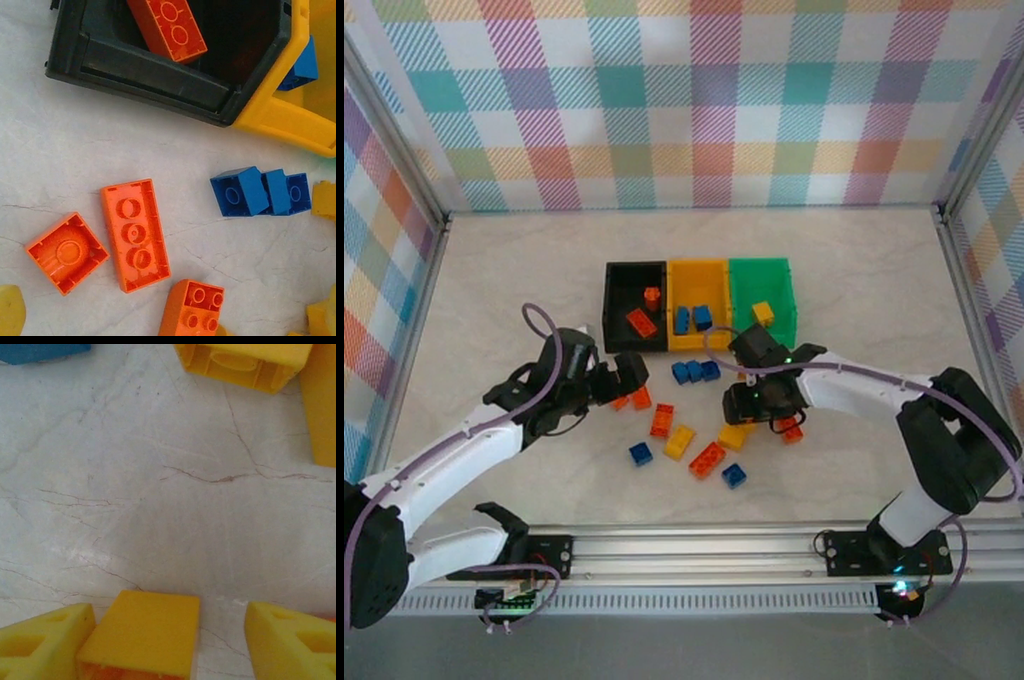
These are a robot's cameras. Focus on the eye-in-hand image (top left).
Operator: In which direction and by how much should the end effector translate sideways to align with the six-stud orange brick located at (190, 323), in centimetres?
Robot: right: 1.1 centimeters
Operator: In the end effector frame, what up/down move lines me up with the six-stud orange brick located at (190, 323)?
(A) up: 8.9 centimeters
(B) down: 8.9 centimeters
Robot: B
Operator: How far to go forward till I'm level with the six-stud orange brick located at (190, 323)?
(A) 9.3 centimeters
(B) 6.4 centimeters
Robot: B
